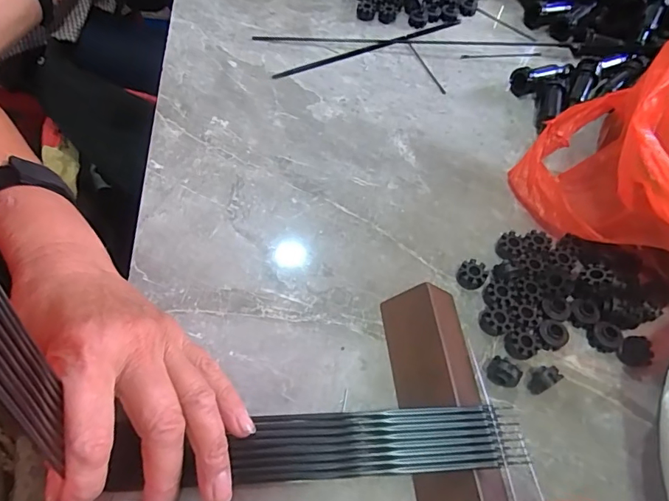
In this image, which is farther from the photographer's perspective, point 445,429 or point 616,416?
point 616,416

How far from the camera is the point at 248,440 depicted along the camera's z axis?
0.25 metres

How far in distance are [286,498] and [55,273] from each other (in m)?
0.17

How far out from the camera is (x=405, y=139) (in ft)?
1.30

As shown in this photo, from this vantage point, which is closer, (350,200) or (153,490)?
(153,490)

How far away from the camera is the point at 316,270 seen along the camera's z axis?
1.056 ft

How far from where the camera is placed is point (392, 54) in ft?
1.49

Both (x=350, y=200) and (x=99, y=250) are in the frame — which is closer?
(x=99, y=250)

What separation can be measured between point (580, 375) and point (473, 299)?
0.260ft

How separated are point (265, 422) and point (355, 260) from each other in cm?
12.8

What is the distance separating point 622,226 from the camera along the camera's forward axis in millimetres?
306

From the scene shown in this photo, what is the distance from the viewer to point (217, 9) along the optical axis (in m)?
0.47

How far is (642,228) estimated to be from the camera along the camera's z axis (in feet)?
0.97

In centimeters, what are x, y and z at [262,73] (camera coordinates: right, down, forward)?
(-6.7, -16.3, 42.5)

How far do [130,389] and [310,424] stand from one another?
95mm

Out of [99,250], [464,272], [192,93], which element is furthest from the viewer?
[192,93]

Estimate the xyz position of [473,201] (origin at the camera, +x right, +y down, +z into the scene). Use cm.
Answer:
(10.8, -3.8, 36.7)

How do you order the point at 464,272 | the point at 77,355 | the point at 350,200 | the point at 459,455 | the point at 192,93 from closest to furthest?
the point at 77,355 < the point at 459,455 < the point at 464,272 < the point at 350,200 < the point at 192,93

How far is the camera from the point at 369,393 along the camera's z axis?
28.1 centimetres

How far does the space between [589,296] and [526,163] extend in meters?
0.12

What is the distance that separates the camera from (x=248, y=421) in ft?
0.81

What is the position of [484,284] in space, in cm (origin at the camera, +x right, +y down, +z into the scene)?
(10.3, 2.3, 32.5)

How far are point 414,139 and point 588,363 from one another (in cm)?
21.4
